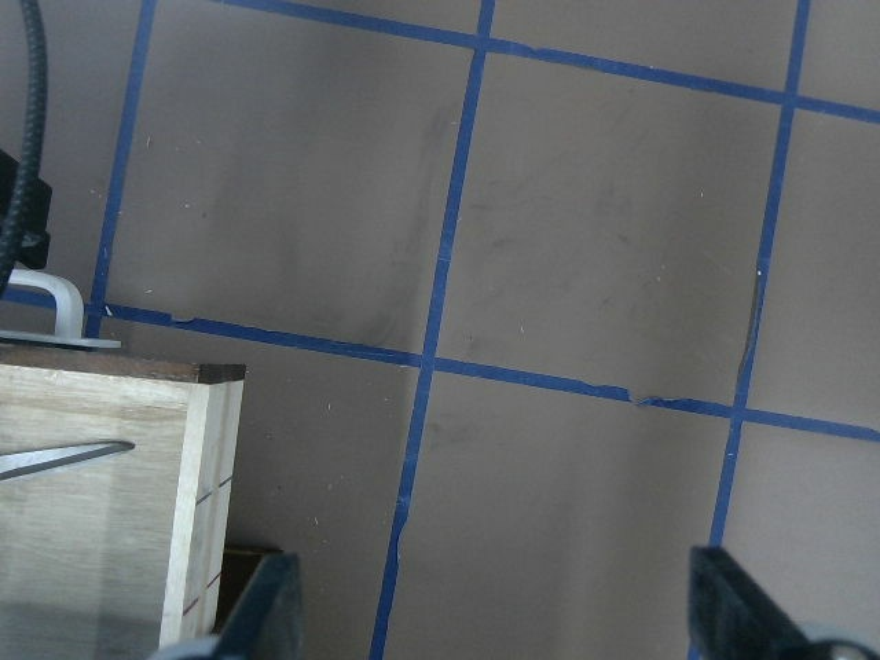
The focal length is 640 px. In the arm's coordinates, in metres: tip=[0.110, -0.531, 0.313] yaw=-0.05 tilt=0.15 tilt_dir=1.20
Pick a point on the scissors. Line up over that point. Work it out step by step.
Scissors: at (19, 464)
Where the gripper would land: (443, 428)
Gap right in the picture: about -0.237 m
Gap up in the picture: about -0.002 m
Picture right, in the arm's axes = (cos(yaw), sin(yaw)) = (cos(-0.05), sin(-0.05)) = (0.999, -0.050)
Picture up, in the arm's axes = (-sin(yaw), cos(yaw)) = (0.050, 0.999)
Move = gap right * picture right + gap up * picture up = -0.237 * (0.999, -0.050) + (-0.002) * (0.050, 0.999) = (-0.237, 0.010) m
Goal = tip + move = (0.110, -0.531) + (-0.237, 0.010) = (-0.127, -0.521) m
Length of the move = sqrt((-0.237)^2 + 0.010^2) = 0.237 m
Lined up before the move (within 0.02 m)? 0.237 >= 0.02, so no
